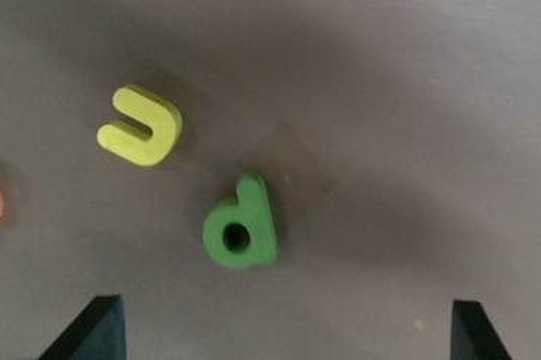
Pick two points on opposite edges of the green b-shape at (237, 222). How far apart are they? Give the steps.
Physical span: about 2.5 cm
Opposite edges: (204, 230), (272, 215)
Span in pixels = sqrt((272 - 204)^2 + (230 - 215)^2) = 70 px
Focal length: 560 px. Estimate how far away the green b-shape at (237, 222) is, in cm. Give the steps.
Depth = focal length * physical span / span in pixels = 560 * 2.5 / 70 = 20.0 cm
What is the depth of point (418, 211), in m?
0.20
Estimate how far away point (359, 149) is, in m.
0.19
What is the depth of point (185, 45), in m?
0.19
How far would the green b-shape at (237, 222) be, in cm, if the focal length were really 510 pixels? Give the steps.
Depth = focal length * physical span / span in pixels = 510 * 2.5 / 70 = 18.2 cm
